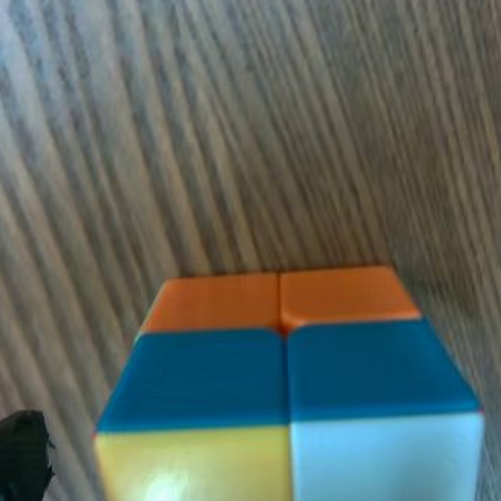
Getting the TCP in line with the colour cube at [290, 425] takes 0.0 inches right and 1.0 inches up.
The camera is separated from the colour cube at [290, 425] by 2.5 inches.
